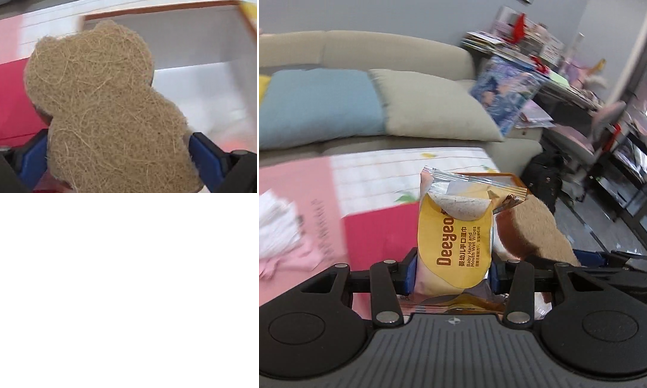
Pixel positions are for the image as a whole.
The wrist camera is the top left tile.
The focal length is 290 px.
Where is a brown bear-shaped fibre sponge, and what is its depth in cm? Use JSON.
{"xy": [104, 109], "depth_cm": 13.2}
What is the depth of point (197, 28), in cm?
38.5
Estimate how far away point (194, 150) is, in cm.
11.9
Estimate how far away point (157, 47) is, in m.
0.409
